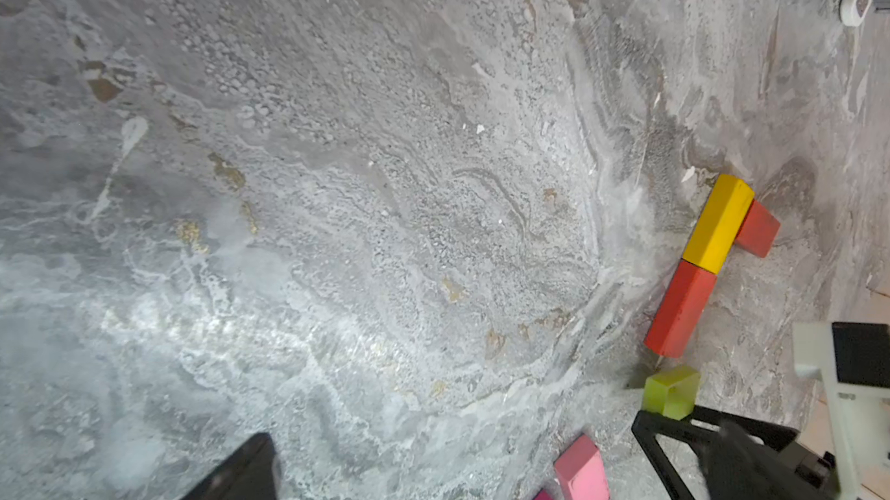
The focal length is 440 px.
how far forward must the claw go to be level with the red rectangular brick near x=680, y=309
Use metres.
Along the gripper's pointing direction, the red rectangular brick near x=680, y=309 lies ahead of the fingertips by 0.162 metres.
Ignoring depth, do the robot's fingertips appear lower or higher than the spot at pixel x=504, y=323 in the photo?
The robot's fingertips are lower in the photo.
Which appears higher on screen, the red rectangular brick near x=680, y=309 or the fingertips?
In the photo, the red rectangular brick near x=680, y=309 appears higher than the fingertips.
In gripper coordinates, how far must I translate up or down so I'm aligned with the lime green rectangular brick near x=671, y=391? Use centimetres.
In the gripper frame, the vertical correction needed to align with the lime green rectangular brick near x=671, y=391 is 15.0 centimetres down.
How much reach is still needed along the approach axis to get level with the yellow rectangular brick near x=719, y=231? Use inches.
Along the gripper's pointing direction, the yellow rectangular brick near x=719, y=231 lies ahead of the fingertips by 7.2 inches.
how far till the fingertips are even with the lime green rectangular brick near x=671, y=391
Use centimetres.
Along the gripper's pointing direction, the lime green rectangular brick near x=671, y=391 lies ahead of the fingertips by 14.2 centimetres.
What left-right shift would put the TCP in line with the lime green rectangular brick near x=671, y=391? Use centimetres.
The left/right displacement of the lime green rectangular brick near x=671, y=391 relative to the tool tip is 11.8 centimetres to the right.
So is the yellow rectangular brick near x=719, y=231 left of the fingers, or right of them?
The lateral correction needed for the yellow rectangular brick near x=719, y=231 is to the right.
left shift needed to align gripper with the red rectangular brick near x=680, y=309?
No.
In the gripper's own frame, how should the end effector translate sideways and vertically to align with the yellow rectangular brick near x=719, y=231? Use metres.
To center the yellow rectangular brick near x=719, y=231 on the tool axis, the gripper moves 0.147 metres to the right and 0.058 metres down.
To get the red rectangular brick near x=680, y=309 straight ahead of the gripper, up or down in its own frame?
To aim directly at the red rectangular brick near x=680, y=309, the end effector must shift, in its own frame, down.
